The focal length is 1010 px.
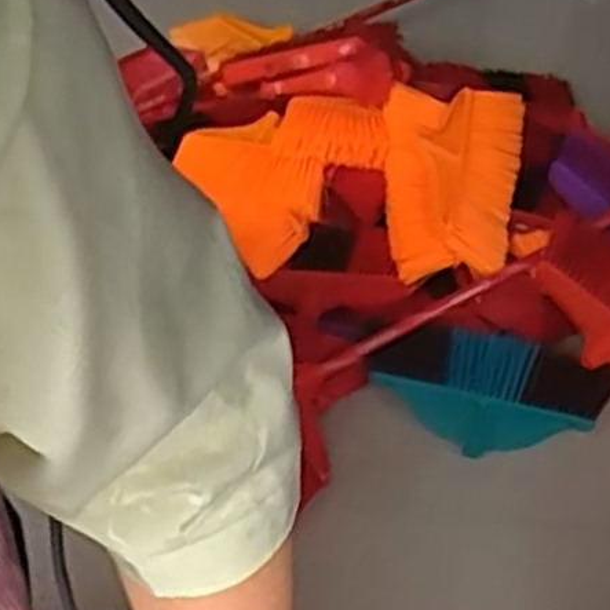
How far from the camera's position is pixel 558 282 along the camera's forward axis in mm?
1565

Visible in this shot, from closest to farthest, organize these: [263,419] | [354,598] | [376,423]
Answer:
[263,419], [354,598], [376,423]

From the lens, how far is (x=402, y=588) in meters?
1.390

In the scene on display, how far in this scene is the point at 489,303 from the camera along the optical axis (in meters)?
1.605

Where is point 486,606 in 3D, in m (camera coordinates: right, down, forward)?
(0.249, 0.410, 1.365)

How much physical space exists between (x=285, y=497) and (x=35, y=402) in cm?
16.6

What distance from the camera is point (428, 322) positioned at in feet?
5.215

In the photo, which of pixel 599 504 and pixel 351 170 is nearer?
pixel 599 504

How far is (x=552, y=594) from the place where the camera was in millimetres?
1356

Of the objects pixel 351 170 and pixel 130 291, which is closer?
pixel 130 291

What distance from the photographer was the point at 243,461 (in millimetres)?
380

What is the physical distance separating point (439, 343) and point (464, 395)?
0.313ft

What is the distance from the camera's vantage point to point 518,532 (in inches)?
56.02

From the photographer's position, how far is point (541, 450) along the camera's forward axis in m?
1.485

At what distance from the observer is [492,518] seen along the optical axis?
144.2 centimetres

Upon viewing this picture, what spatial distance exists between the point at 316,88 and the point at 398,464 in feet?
2.335

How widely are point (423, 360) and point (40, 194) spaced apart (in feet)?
4.529

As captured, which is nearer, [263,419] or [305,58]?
[263,419]

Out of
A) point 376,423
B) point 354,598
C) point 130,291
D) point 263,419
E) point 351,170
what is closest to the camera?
point 130,291

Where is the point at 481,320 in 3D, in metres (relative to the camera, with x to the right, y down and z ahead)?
(0.286, 0.024, 1.611)

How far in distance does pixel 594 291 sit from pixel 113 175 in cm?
145.4

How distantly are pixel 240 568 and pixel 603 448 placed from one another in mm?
1161

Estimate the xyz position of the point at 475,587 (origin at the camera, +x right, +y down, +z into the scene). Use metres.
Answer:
(0.237, 0.389, 1.384)
